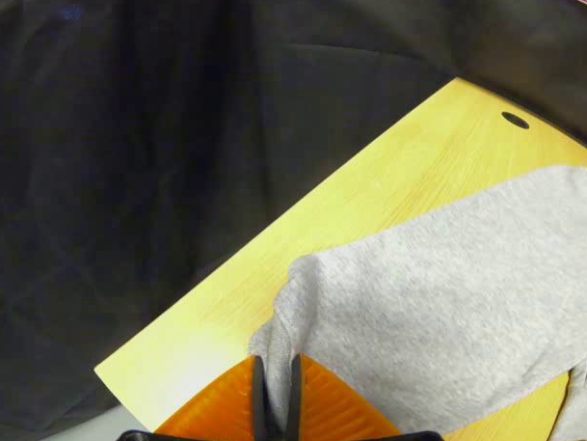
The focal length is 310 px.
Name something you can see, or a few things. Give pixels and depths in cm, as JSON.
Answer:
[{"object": "table", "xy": [397, 170], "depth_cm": 27.1}]

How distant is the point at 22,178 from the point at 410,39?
2.118 ft

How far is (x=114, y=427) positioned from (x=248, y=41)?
1.378 metres

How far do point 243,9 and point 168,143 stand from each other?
31.3cm

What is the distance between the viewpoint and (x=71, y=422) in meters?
0.611

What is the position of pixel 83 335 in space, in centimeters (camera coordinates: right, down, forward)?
(-39.9, 24.5, 44.9)

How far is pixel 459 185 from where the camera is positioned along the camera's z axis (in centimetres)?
25.9

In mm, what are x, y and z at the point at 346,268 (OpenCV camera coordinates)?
(33, 33, 185)

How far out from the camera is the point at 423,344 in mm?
148

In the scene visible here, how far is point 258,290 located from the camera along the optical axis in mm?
185

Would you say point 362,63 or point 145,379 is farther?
point 362,63

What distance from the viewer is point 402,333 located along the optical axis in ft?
0.505

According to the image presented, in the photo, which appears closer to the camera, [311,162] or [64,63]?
[64,63]

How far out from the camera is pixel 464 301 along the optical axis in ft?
0.547

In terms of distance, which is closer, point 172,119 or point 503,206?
point 503,206

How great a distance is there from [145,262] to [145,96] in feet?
1.062

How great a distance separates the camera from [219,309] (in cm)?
17.5

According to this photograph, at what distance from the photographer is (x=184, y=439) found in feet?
0.198
